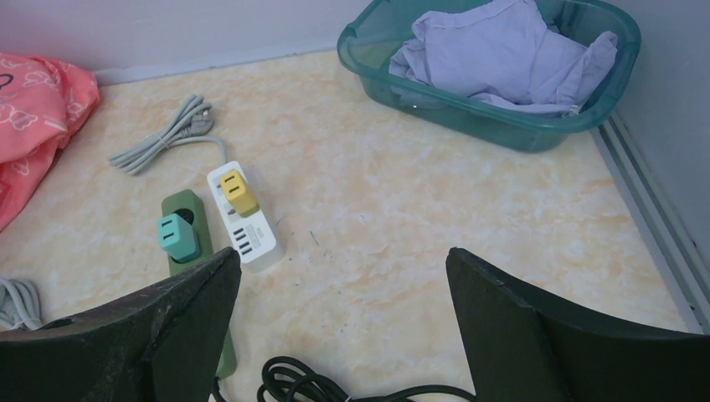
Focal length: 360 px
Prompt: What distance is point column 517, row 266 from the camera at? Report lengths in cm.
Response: 40.2 centimetres.

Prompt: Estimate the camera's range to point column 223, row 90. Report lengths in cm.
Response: 63.7 centimetres.

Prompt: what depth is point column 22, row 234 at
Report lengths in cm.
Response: 53.3 centimetres.

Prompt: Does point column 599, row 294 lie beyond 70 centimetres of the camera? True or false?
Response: False.

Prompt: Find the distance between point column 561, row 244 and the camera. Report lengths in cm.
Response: 40.7 centimetres.

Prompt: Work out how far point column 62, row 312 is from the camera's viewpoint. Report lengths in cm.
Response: 45.6 centimetres.

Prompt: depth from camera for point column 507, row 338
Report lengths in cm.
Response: 9.3 centimetres.

